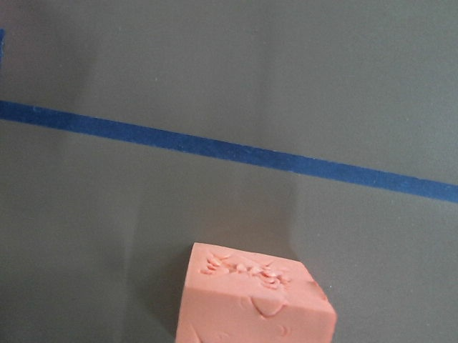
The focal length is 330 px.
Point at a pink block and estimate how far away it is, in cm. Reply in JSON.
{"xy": [244, 296], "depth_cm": 13.0}
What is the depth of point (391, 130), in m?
0.183
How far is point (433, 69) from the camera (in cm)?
18.1
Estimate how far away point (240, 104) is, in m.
0.180
